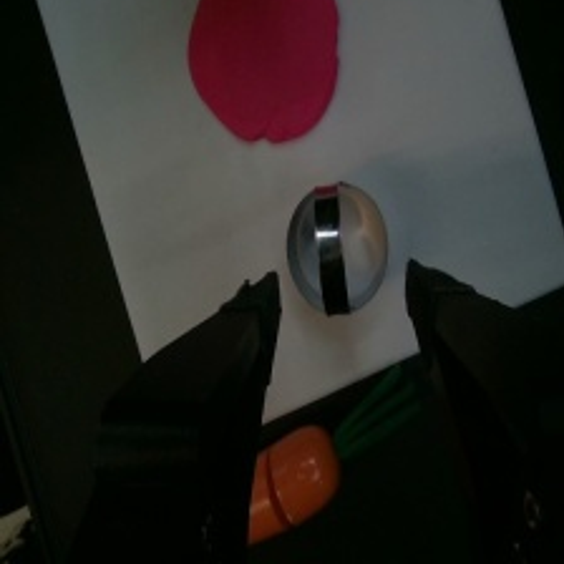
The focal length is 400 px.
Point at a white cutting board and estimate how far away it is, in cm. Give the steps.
Position in the image: (429, 114)
Edge pixels: (94, 184), (514, 61)
Apparent size = sqrt((514 - 94)^2 + (184 - 61)^2) = 438 px
True size: about 26.7 cm
Depth = focal length * true size / apparent size = 400 * 26.7 / 438 = 24.4 cm
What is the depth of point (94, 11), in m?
0.250
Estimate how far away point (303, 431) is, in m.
0.235
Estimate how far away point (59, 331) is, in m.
0.260
